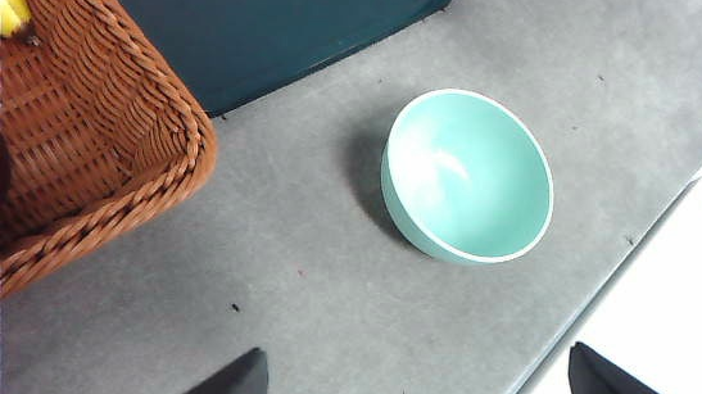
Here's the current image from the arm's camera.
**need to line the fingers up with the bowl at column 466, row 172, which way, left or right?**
right

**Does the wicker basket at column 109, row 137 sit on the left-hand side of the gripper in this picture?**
yes

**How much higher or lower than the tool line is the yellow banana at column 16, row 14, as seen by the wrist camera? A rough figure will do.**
66 millimeters up

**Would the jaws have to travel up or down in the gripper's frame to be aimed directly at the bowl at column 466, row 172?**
down

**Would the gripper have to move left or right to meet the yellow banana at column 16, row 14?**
left

